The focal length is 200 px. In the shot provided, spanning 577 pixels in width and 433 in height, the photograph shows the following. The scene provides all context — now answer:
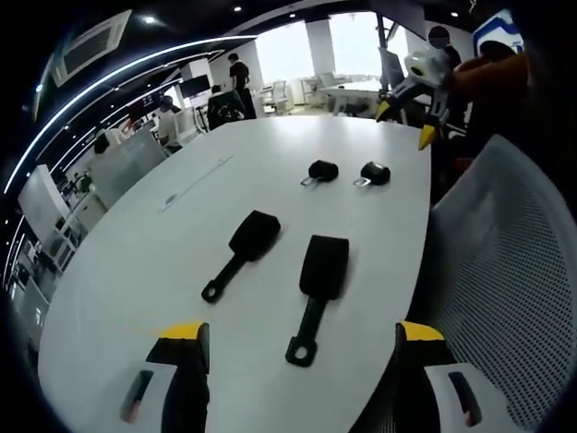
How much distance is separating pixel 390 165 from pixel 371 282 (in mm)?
294

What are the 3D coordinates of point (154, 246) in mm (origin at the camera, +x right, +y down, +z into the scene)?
(-288, 59, 343)

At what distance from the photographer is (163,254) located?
321 millimetres

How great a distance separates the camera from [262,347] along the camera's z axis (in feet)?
0.587

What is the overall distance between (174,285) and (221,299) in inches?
3.85

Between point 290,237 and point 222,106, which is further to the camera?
point 222,106

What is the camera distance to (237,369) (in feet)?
0.531

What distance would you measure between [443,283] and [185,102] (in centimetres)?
482.6

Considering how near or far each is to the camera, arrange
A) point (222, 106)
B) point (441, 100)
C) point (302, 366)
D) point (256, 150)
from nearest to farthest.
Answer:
point (302, 366), point (441, 100), point (256, 150), point (222, 106)

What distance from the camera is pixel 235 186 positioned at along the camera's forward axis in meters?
0.435

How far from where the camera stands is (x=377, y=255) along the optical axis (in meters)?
0.237

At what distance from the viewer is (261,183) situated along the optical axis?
0.421 meters

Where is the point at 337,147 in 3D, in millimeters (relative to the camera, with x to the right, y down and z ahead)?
(129, -188, 493)

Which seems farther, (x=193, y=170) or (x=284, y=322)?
(x=193, y=170)

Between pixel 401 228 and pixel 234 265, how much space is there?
0.251 m

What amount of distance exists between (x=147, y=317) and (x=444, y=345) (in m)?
0.364

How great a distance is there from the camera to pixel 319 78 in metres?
2.312

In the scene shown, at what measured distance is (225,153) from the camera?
61.9 centimetres

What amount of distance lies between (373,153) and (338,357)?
445 millimetres

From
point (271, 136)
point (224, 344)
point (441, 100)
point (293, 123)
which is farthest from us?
point (293, 123)

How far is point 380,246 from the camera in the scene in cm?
24.6

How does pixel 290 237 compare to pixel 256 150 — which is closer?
pixel 290 237

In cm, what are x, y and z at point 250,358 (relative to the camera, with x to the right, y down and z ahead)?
(-4.5, 15.5, 17.1)
